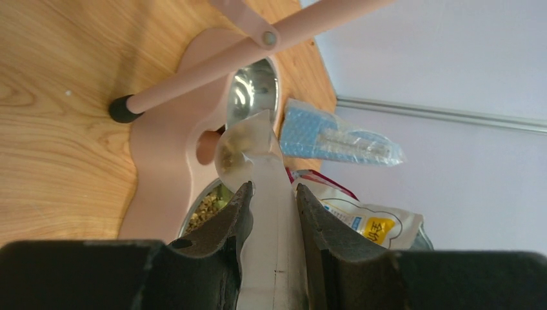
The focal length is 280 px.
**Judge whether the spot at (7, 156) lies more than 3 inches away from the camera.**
yes

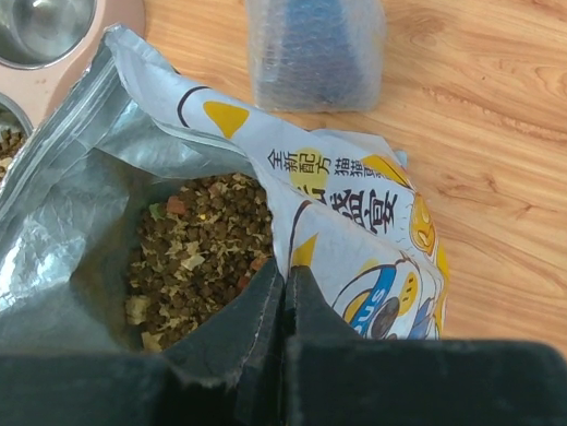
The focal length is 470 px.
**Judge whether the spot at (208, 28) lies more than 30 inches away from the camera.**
no

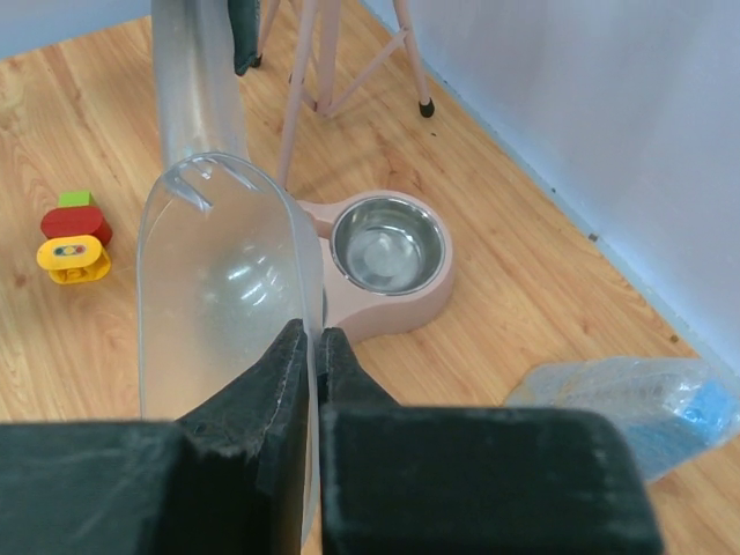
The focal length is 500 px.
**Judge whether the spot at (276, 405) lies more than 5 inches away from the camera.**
no

